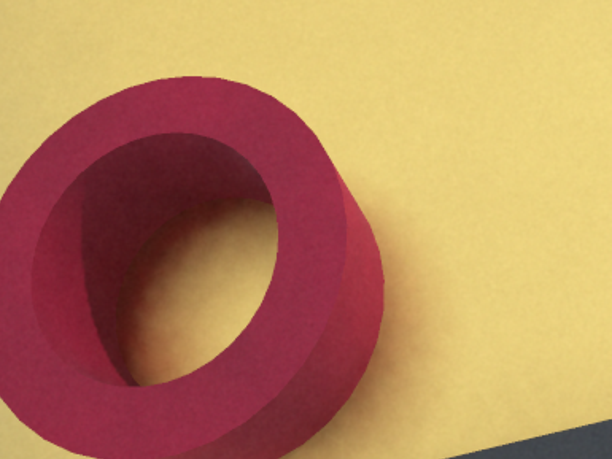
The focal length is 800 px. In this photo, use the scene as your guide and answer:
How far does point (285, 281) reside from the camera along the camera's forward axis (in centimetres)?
21.1

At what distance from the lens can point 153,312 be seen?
275 millimetres

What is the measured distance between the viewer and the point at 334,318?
0.680 feet

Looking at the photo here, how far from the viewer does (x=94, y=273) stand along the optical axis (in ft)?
0.877

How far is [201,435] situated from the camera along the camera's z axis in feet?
0.663

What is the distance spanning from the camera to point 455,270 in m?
0.248

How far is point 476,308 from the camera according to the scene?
9.51 inches
